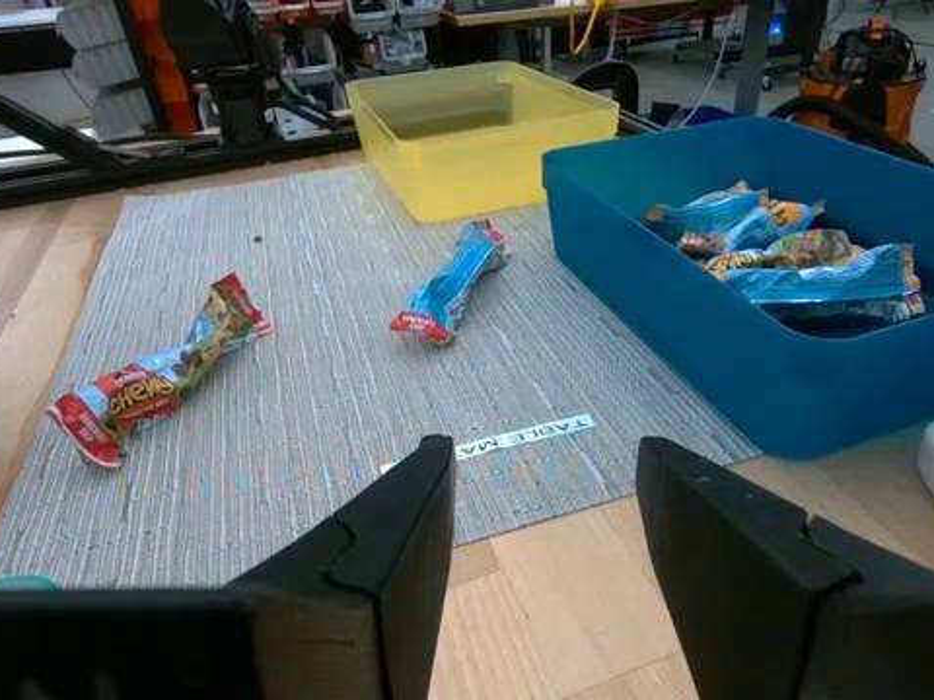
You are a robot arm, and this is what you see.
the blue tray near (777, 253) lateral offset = right by 16 cm
